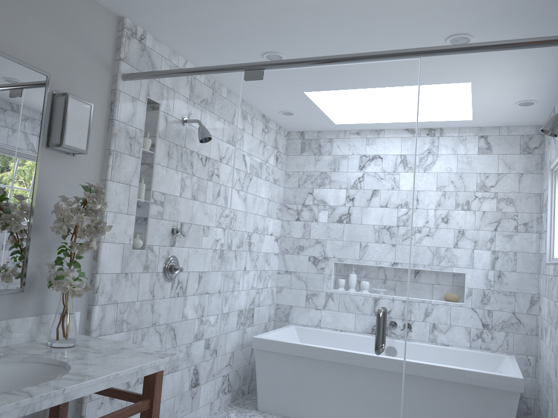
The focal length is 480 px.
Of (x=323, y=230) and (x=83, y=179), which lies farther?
(x=323, y=230)

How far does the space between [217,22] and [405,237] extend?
4.32m

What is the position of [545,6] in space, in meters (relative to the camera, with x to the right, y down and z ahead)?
(1.20, -0.91, 2.17)

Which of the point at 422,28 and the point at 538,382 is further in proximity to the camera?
the point at 538,382

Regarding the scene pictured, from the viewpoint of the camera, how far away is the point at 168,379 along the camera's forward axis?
4.79 m

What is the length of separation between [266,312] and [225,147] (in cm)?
225

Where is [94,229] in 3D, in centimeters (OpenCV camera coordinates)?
(-79, 9, 208)

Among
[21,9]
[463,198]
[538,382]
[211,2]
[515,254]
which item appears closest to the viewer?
[21,9]

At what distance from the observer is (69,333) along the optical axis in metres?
2.09

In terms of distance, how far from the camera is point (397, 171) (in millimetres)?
6692

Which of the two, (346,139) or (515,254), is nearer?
(515,254)

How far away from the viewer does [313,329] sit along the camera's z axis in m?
5.82

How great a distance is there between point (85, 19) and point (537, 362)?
5.50 metres

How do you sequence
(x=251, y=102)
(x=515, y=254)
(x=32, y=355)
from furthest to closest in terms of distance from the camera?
(x=251, y=102), (x=515, y=254), (x=32, y=355)

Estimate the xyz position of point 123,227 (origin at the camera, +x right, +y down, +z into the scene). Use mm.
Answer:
(-1753, 213, 5464)

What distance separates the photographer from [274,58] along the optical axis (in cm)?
298

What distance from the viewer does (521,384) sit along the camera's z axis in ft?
15.2

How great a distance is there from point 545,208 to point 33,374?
19.5ft

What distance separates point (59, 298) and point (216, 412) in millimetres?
3219

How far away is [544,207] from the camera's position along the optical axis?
606cm

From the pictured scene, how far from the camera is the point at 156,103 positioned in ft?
21.1

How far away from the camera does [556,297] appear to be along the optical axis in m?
5.00

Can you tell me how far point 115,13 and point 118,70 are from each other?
30cm
